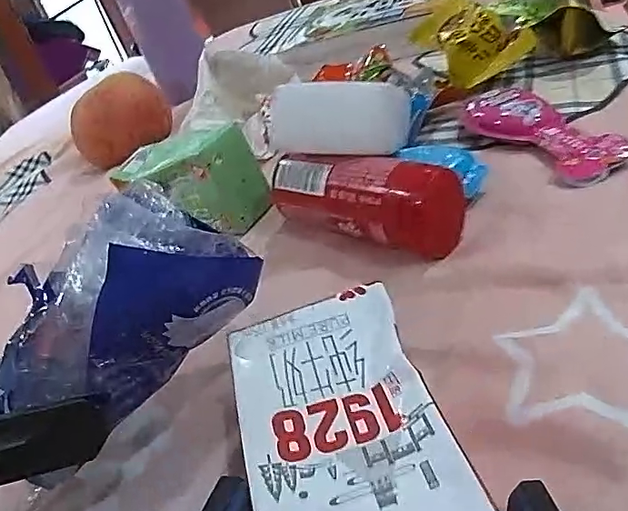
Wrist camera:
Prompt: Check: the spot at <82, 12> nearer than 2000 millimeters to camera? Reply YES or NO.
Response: NO

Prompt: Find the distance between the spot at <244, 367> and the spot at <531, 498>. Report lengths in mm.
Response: Roughly 77 millimeters

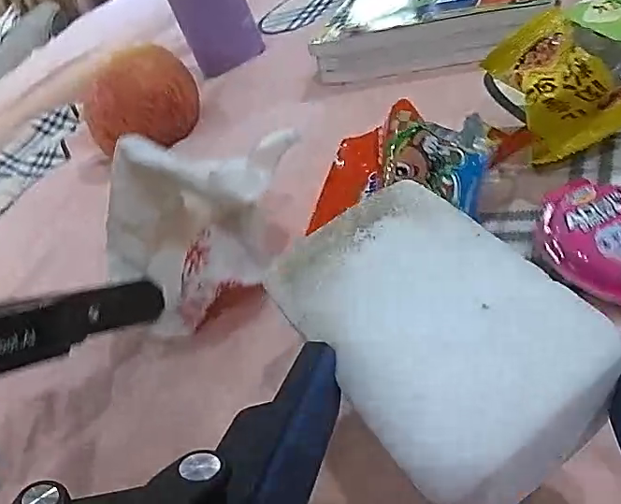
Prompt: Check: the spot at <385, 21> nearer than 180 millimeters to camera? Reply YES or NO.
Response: NO

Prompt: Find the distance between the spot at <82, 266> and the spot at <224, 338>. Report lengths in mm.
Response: Roughly 132 millimeters

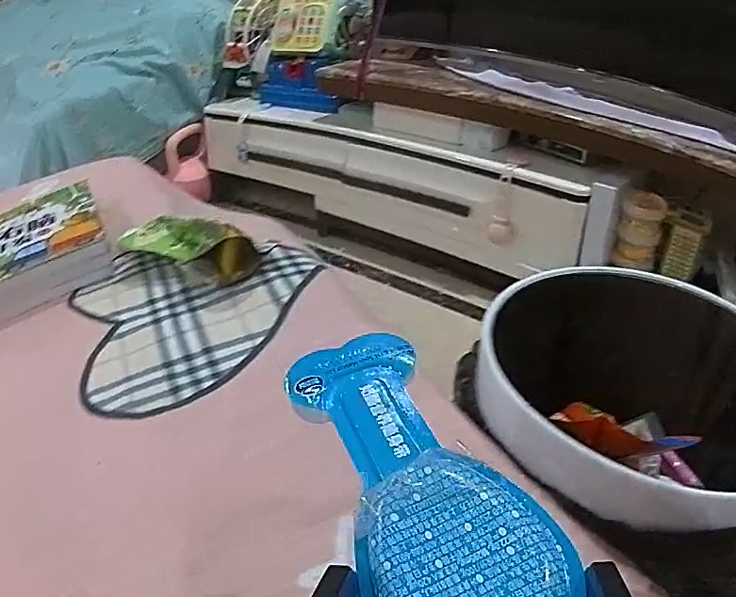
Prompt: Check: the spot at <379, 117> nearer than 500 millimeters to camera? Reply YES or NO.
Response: NO

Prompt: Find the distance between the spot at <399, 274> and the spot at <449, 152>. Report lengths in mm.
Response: Roughly 300 millimeters

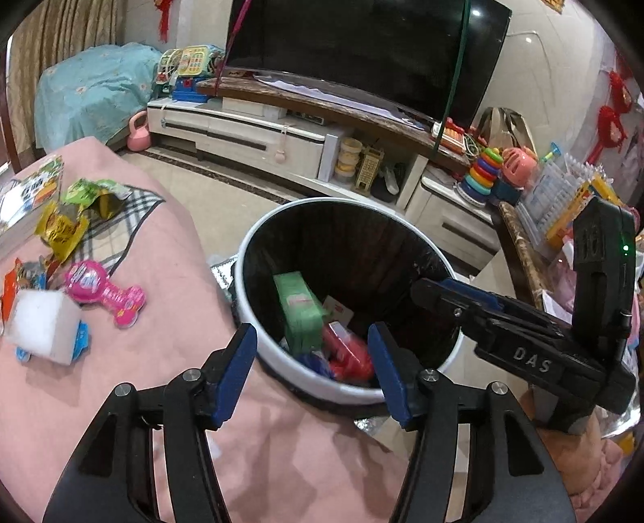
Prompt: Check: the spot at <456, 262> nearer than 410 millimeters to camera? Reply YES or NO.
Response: NO

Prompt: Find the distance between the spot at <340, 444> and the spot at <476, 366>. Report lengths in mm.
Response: Roughly 566 millimeters

